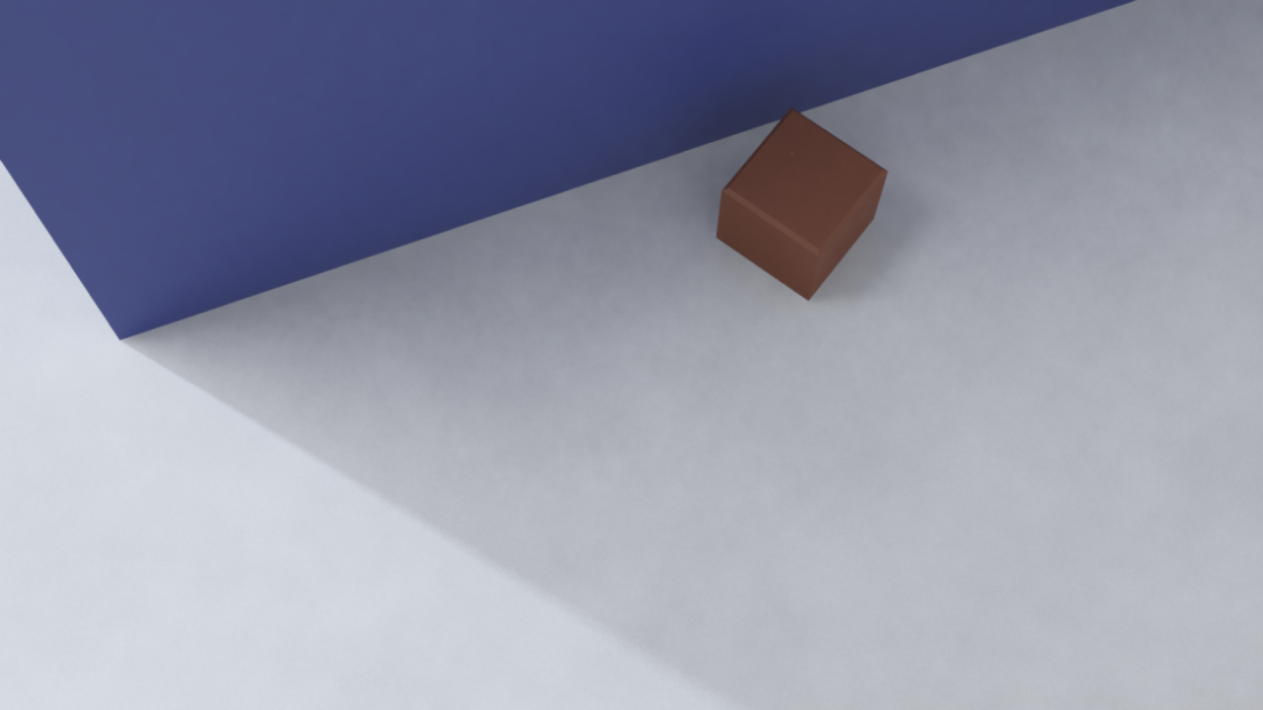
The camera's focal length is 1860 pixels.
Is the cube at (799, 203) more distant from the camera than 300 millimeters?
yes
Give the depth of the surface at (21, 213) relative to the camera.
537 millimeters
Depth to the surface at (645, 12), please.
467 millimeters
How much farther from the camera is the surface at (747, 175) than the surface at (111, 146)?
74 millimeters
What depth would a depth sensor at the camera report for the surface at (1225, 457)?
513 millimeters
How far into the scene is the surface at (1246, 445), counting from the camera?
515 millimeters
